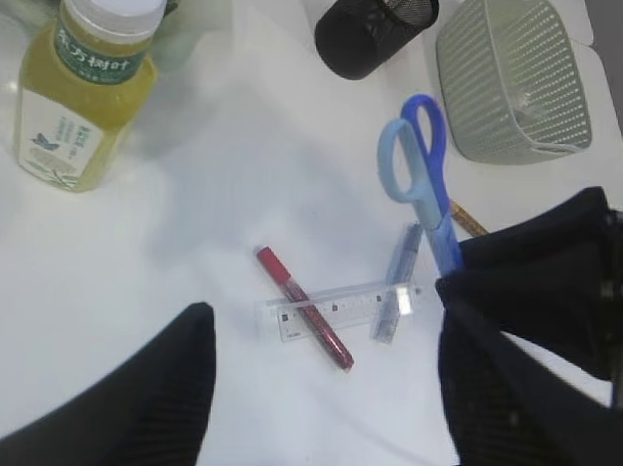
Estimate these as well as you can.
With the ruler at (347, 307) as reference, answer right or left: where is the bottle at (88, 73) in the image? Answer in JSON.

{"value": "left"}

which way from the dark pen holder at (363, 29) are the jaws in the image, right or left? Answer in JSON.

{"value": "left"}

does moving the bottle at (88, 73) to the dark pen holder at (363, 29) mean bringing it closer to the camera or farther from the camera? Answer in JSON.

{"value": "farther"}

Suppose the ruler at (347, 307) doesn't move. Would the bottle at (88, 73) have to travel farther from the camera or closer to the camera to reach it? Answer in JSON.

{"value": "farther"}

Judging by the image, which way, down or up, should the ruler at (347, 307) go to reach the bottle at (88, 73)? Answer in JSON.

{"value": "up"}

In the wrist camera image, which vertical direction is the ruler at (347, 307) from the dark pen holder at (363, 29)? Reply with down or up. Answer in JSON.

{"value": "down"}

